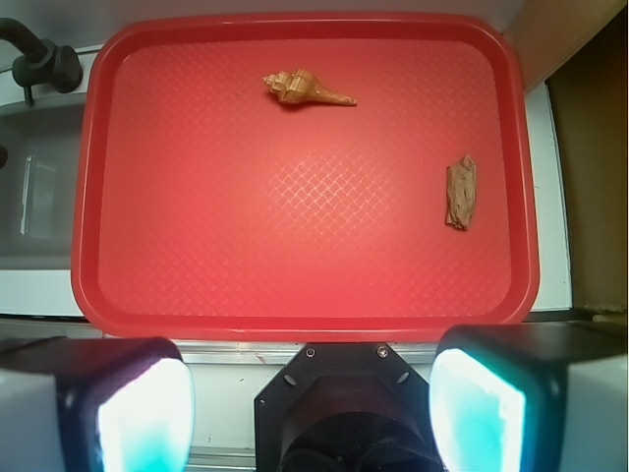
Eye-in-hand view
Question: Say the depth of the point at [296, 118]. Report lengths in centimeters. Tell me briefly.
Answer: Estimated at 35.0 centimeters.

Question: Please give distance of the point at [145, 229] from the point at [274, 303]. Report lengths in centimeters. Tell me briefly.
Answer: 15.9 centimeters

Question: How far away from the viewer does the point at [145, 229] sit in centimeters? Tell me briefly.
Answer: Somewhere near 34.4 centimeters.

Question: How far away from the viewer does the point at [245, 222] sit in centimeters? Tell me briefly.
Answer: Looks like 34.1 centimeters.

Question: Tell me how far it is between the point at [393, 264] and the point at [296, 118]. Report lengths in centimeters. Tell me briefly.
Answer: About 18.7 centimeters, straight-line.

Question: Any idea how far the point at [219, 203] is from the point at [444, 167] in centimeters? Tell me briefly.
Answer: Straight line: 24.2 centimeters.

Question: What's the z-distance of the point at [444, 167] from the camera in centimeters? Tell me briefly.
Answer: Looks like 33.9 centimeters.

